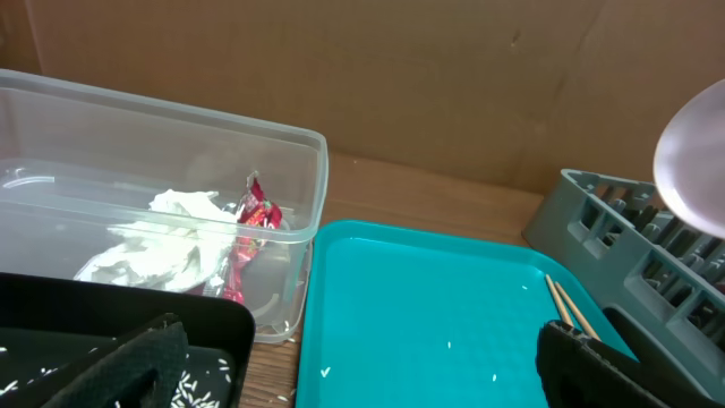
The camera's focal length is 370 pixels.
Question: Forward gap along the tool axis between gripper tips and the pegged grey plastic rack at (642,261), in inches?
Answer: 8.8in more.

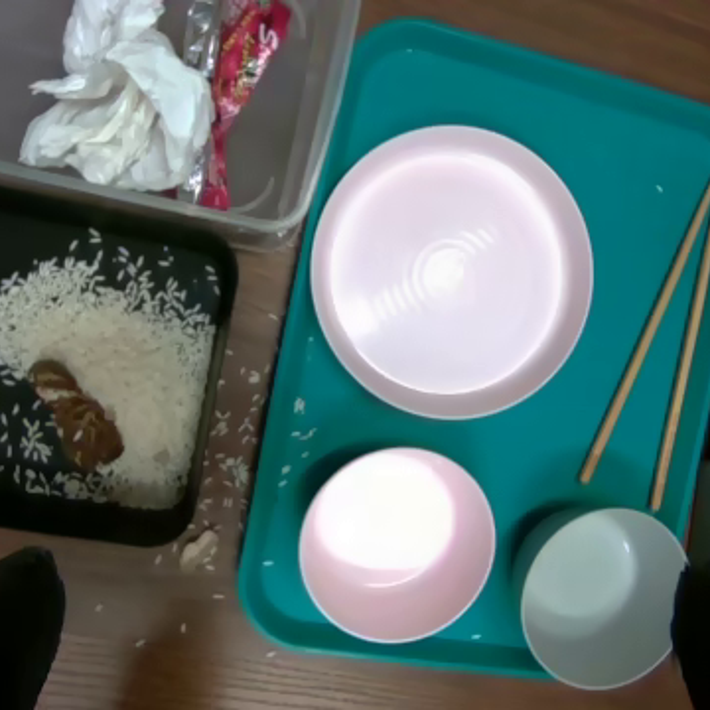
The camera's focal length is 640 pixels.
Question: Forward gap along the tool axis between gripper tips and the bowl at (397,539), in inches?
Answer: 10.2in more.

